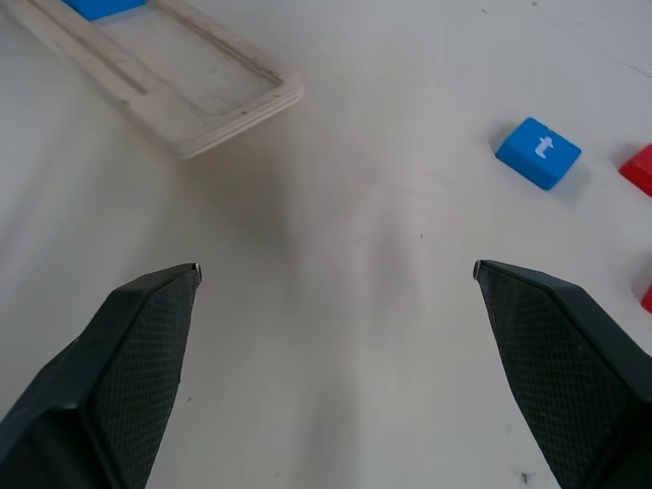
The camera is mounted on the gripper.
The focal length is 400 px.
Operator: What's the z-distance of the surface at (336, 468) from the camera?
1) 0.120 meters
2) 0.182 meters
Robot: 1
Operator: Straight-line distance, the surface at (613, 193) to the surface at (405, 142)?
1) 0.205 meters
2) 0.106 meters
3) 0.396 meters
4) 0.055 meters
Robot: 2
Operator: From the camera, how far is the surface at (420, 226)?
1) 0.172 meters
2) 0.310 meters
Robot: 1
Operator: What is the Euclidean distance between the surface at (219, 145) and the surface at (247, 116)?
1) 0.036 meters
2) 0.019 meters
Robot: 2
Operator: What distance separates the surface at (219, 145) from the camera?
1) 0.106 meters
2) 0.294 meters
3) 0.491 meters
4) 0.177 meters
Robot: 4
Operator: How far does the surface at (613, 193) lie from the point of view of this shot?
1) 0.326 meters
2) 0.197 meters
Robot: 2
